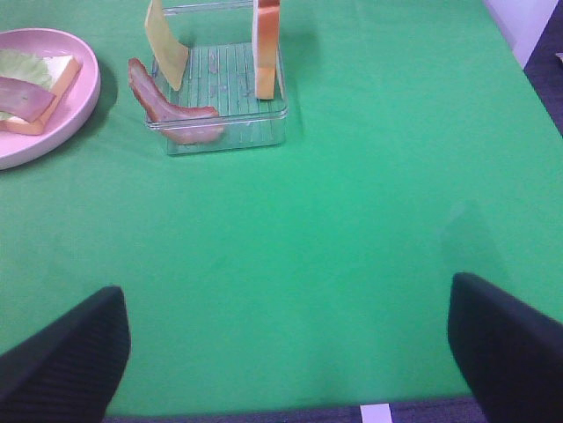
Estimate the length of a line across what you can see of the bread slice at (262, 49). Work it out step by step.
Actual size ≈ 2.5 cm
Opposite edges: (252, 49), (277, 49)
Size in pixels = 277 − 252 = 25 px
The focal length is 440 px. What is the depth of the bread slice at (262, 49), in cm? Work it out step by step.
Distance from the camera = focal length × actual size ÷ size in pixels = 440 × 2.5 ÷ 25 = 44.0 cm
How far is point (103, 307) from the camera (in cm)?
10.4
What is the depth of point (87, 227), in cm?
39.4
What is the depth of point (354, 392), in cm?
30.8
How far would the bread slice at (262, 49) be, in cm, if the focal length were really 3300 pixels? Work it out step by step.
Distance from the camera = focal length × actual size ÷ size in pixels = 3300 × 2.5 ÷ 25 = 330.0 cm
